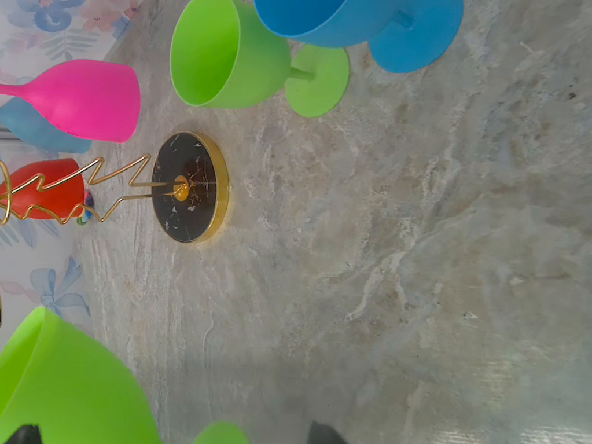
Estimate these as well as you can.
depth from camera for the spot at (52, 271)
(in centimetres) 79.8 centimetres
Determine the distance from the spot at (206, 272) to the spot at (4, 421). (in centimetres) 41.6 centimetres
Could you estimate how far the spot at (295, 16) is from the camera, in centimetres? 29.2 centimetres
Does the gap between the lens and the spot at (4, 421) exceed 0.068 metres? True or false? true
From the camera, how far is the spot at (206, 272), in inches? 22.3 inches
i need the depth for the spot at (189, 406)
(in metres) 0.610 metres
